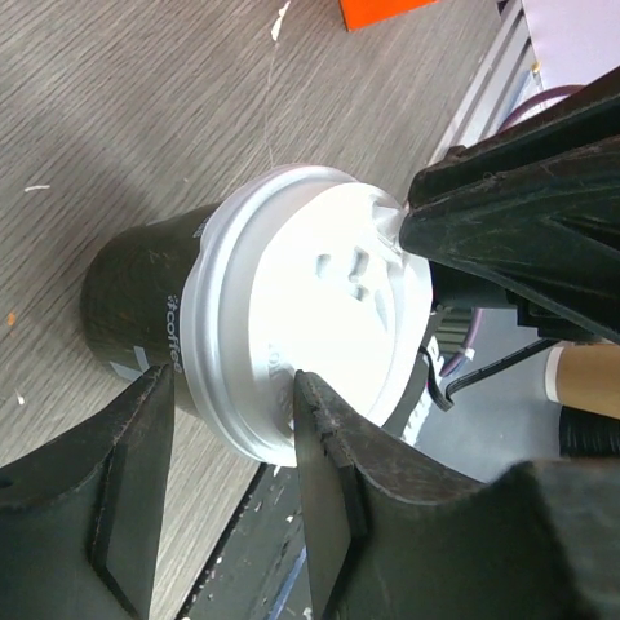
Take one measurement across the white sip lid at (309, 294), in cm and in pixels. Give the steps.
Physical size: about 7.8 cm
Edge pixels: (255, 457), (348, 178)
Apparent size = sqrt((348 - 255)^2 + (457 - 178)^2) = 294 px
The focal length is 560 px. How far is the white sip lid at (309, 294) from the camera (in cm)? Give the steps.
Depth = focal length * physical size / apparent size = 560 * 7.8 / 294 = 14.9 cm
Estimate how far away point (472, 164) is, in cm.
15.3
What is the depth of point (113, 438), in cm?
9.4
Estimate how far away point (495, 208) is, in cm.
13.7
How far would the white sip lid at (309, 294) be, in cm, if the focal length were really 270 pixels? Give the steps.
Depth = focal length * physical size / apparent size = 270 * 7.8 / 294 = 7.2 cm
